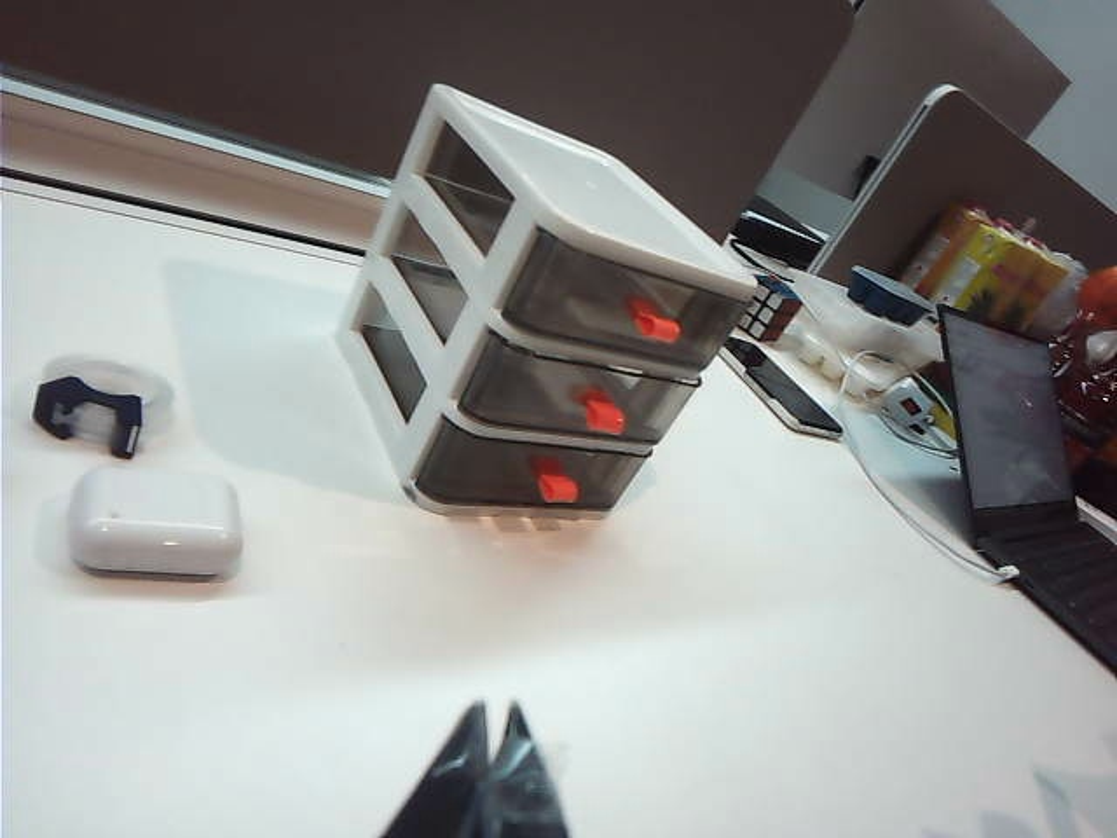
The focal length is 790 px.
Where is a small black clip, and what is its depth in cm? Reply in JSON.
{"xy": [84, 407], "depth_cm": 32.1}
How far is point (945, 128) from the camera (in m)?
1.033
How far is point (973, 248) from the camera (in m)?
1.052
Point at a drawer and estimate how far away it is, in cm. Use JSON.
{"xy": [543, 323], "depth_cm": 34.3}
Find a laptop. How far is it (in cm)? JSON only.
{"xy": [1013, 453], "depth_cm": 79.2}
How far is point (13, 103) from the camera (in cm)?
52.9
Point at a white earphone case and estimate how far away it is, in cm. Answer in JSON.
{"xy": [154, 522], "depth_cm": 28.0}
